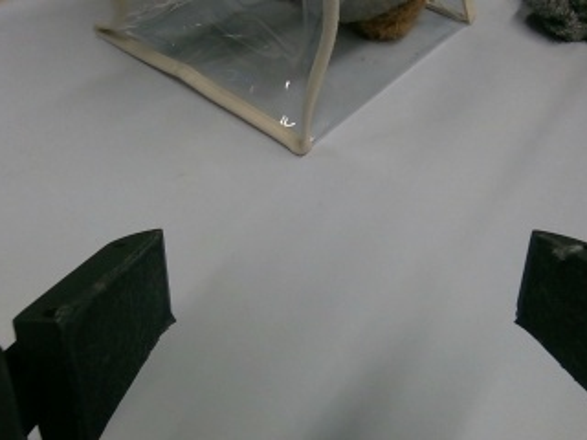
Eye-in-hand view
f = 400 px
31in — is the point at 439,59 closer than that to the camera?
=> Yes.
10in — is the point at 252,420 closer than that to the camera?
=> Yes.
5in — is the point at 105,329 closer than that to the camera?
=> Yes.
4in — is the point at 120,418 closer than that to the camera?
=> No.
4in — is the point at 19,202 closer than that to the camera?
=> No.
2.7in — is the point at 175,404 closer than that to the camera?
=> No.
